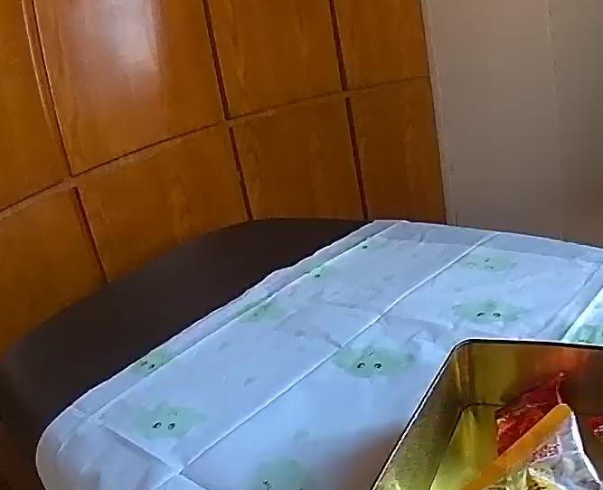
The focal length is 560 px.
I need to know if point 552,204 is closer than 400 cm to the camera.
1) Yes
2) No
1)
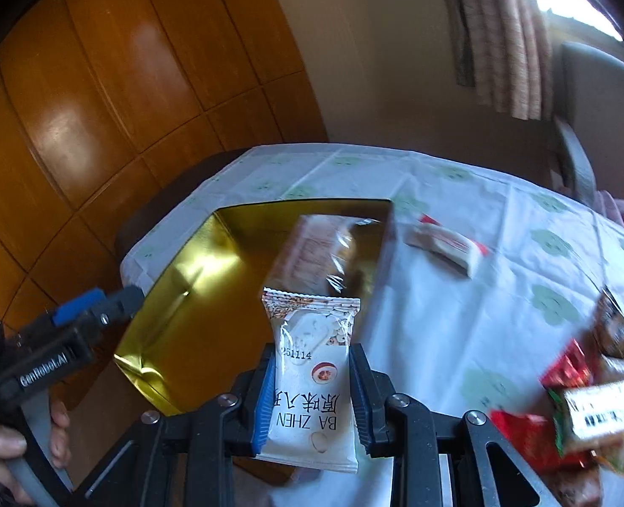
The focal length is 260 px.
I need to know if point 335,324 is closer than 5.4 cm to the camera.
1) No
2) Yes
1)
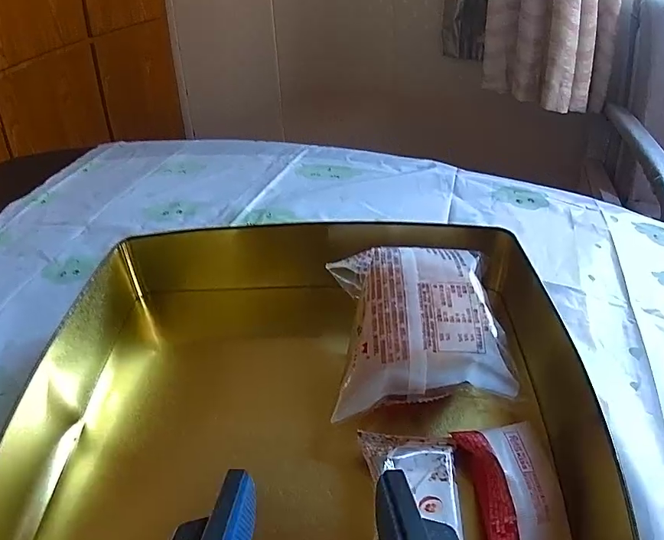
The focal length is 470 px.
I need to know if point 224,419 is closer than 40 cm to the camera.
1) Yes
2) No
1)
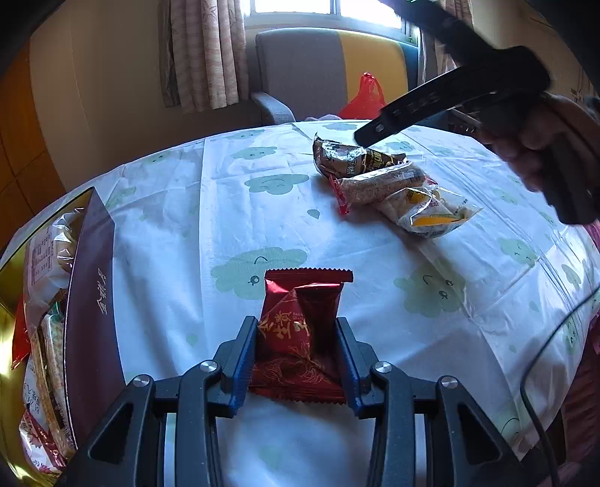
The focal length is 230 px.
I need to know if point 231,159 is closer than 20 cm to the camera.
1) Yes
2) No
2)
